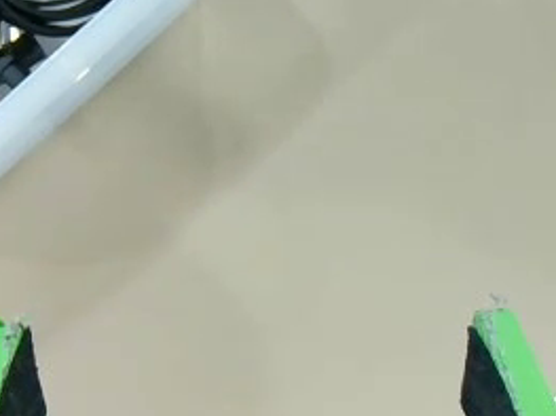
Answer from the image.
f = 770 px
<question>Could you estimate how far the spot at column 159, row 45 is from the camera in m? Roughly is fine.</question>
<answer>0.50</answer>
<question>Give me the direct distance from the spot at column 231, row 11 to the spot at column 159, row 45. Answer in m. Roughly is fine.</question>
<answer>0.05</answer>
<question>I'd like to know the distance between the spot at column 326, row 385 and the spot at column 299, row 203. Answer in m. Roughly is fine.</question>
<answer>0.12</answer>
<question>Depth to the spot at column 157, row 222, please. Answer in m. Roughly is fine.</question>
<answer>0.49</answer>
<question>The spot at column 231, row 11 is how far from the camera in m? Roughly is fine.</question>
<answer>0.50</answer>
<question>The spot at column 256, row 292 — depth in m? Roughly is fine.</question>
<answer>0.48</answer>
